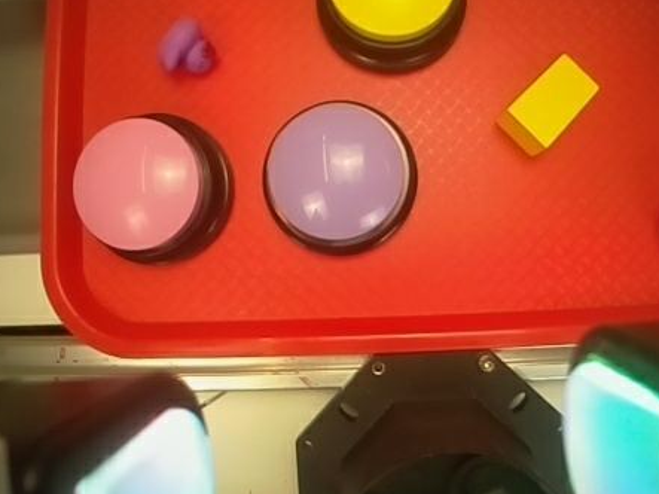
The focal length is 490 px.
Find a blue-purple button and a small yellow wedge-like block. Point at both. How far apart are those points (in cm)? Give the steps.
Blue-purple button: at (341, 171), depth ≈ 24.5 cm
Small yellow wedge-like block: at (549, 104), depth ≈ 26.4 cm
Offset across the image ≈ 11.7 cm
Depth offset = 26.4 - 24.5 = 1.9 cm
Distance = √(offset across the image² + depth offset²) = √(11.7² + 1.9²) = 11.9 cm
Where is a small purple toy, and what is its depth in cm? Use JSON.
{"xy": [188, 48], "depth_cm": 26.7}
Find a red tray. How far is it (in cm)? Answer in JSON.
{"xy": [537, 265], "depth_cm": 27.9}
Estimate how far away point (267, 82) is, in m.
0.281
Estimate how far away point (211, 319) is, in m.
0.273
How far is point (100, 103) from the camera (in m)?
0.279
